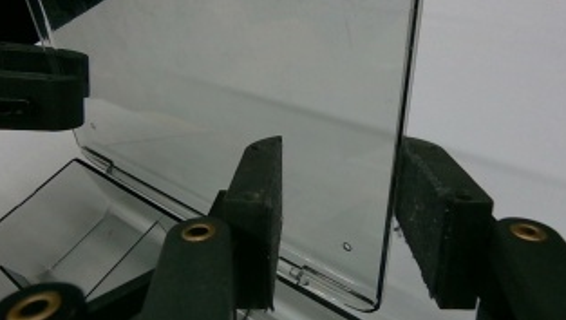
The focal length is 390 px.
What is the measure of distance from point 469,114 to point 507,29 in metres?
0.098

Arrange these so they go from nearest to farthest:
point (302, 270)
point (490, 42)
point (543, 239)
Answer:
point (543, 239)
point (302, 270)
point (490, 42)

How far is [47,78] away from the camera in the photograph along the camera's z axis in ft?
0.539

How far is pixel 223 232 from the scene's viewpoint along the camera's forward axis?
70 mm

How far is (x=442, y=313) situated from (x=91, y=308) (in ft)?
0.481

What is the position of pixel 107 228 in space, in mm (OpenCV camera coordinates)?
(-104, 41, 241)

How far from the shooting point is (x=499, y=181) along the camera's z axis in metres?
0.198

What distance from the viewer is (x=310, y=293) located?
0.455 feet

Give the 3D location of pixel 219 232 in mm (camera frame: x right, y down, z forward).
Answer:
(-11, 13, 71)

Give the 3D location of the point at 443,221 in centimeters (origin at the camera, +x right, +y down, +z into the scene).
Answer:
(3.0, 1.2, 7.2)

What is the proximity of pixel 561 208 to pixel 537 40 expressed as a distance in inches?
5.63

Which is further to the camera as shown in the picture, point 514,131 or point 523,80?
point 523,80

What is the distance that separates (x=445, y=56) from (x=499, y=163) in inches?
4.05

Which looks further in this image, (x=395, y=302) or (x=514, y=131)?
(x=514, y=131)

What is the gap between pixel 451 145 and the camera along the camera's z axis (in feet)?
0.726

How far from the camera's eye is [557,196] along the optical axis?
185 millimetres

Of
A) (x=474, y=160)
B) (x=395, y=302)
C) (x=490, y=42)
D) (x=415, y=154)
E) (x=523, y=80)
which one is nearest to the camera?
(x=415, y=154)

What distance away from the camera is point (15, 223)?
0.675ft

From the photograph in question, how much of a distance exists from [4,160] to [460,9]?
383 millimetres

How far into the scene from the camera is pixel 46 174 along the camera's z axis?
293 millimetres

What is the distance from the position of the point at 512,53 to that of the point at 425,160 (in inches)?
8.95

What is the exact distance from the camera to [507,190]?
7.64 inches

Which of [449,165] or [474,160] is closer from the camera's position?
[449,165]
